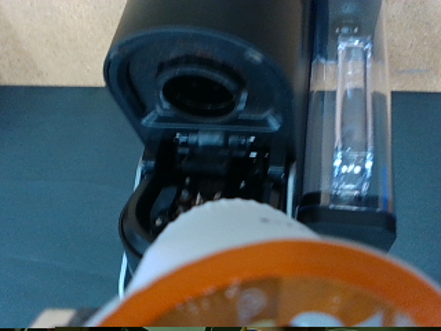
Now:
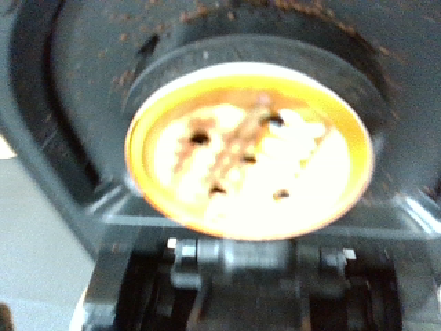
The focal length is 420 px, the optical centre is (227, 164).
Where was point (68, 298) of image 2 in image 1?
[124, 185]
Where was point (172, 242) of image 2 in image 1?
[178, 134]
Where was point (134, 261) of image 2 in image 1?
[161, 144]
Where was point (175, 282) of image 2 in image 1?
[179, 151]
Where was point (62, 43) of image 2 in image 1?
[132, 63]
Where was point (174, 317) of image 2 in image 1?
[181, 169]
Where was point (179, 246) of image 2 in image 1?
[180, 136]
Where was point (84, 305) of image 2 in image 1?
[142, 161]
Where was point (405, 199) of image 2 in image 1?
[268, 115]
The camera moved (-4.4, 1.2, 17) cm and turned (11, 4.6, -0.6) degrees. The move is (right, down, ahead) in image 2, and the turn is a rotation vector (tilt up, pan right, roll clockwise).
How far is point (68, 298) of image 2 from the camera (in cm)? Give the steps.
Match in image 1: (124, 185)
Lens distortion: small
With the camera's turn undone = (124, 185) rotated by (-11, -4.6, 0.6) degrees = (83, 268)
Disparity in y = 268 - 298 = -30 px
Pixels from centre = 268 - 164 = 104 px
Depth = (focal length * move down - pixels from centre * move ahead) / disparity = (420 * 1.2 - 104 * 17) / (-30) = (504 - 1768) / (-30) = -1264 / (-30) = 42.1 cm
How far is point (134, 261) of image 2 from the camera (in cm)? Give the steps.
Match in image 1: (161, 144)
Lens distortion: small
With the camera's turn undone = (161, 144) rotated by (-11, -4.6, 0.6) degrees = (125, 225)
Disparity in y = 225 - 261 = -36 px
Pixels from centre = 225 - 164 = 61 px
Depth = (focal length * move down - pixels from centre * move ahead) / disparity = (420 * 1.2 - 61 * 17) / (-36) = (504 - 1037) / (-36) = -533 / (-36) = 14.8 cm
